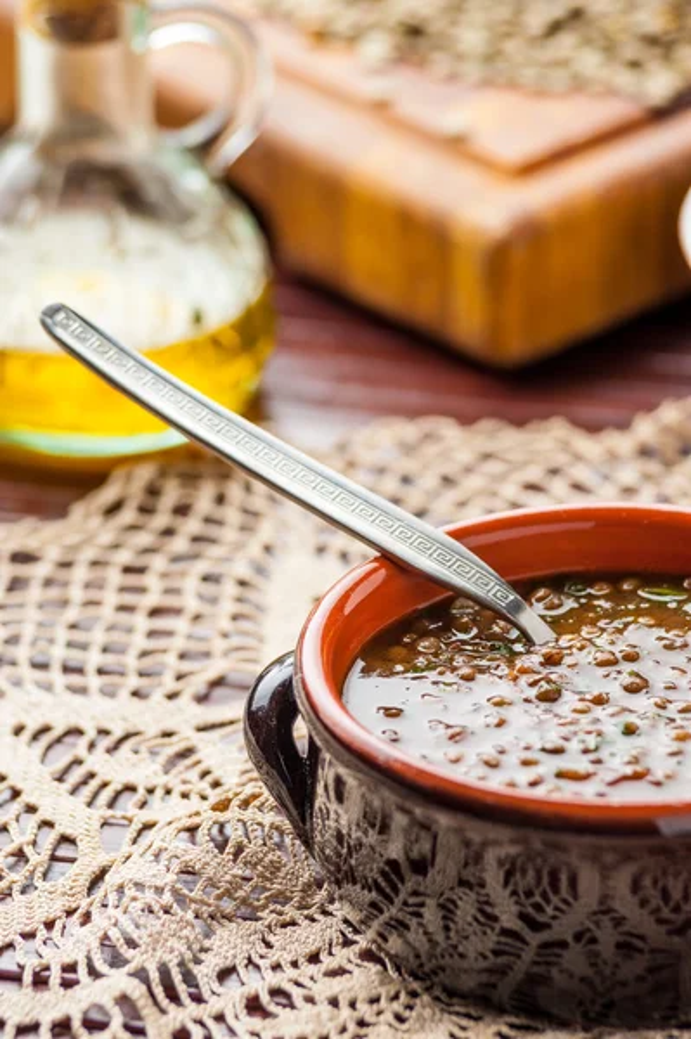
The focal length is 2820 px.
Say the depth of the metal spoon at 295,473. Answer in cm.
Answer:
Measured from the camera, the metal spoon at 295,473 is 60.2 cm away.
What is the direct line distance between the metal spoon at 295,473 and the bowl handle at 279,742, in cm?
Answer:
The estimated distance from the bowl handle at 279,742 to the metal spoon at 295,473 is 6.3 cm.
